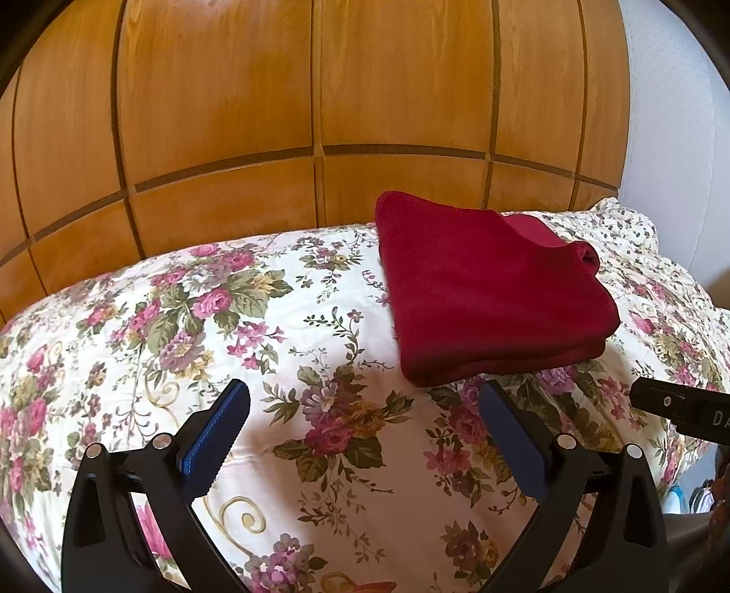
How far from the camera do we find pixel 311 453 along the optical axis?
16.9 centimetres

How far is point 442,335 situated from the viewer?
0.628 ft

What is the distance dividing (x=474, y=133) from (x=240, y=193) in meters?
0.503

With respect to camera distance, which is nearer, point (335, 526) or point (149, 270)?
point (335, 526)

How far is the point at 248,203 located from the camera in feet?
1.564

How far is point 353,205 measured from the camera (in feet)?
1.767

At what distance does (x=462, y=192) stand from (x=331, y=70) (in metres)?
0.388

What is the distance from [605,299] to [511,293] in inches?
3.66

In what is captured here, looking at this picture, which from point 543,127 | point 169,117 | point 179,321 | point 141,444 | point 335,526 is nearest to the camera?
point 335,526

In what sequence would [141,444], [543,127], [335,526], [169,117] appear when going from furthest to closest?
[543,127] → [169,117] → [141,444] → [335,526]

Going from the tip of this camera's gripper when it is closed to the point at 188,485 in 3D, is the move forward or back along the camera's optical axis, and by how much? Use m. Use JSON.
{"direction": "back", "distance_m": 0.077}

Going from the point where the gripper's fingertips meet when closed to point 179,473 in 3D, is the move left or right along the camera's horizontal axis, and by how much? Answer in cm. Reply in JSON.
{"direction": "left", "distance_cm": 5.1}

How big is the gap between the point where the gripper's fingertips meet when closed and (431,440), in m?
0.086

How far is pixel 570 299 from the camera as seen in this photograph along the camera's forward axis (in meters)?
0.196

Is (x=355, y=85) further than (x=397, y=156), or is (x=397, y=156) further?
(x=397, y=156)

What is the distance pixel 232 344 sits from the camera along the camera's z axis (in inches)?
10.08

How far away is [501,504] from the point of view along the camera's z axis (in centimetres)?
13.0

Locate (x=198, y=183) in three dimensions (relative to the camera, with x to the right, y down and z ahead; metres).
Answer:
(-0.310, -0.229, 0.421)

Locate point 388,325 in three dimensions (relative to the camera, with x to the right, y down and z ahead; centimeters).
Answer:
(2.3, 1.9, 27.4)

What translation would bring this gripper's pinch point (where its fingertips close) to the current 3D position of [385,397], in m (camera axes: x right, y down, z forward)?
(0.016, 0.034, 0.076)

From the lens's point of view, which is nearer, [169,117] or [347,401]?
[347,401]

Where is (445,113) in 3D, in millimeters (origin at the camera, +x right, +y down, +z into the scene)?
(165, -396, 461)

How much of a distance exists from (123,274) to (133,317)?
18.6 centimetres

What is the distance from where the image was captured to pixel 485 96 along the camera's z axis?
1.467 ft

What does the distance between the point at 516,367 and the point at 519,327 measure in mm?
34

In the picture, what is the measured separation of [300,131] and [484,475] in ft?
1.787

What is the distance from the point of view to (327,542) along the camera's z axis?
12.0cm
